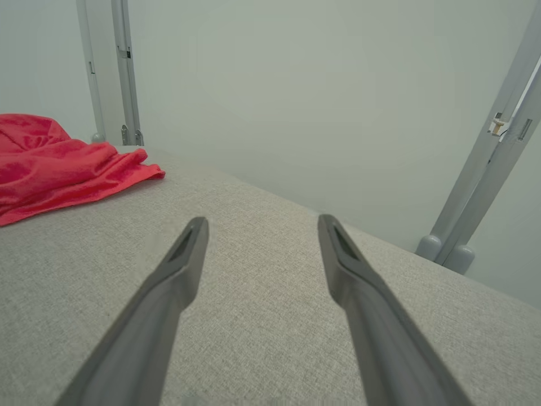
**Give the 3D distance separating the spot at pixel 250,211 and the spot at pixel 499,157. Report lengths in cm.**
approximately 46 cm

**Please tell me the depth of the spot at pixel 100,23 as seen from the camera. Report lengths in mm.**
approximately 720 mm

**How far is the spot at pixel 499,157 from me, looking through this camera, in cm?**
approximately 50 cm

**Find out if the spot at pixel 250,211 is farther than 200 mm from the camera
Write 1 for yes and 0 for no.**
1

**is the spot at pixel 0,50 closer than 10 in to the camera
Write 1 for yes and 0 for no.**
0

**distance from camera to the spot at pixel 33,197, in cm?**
approximately 27 cm

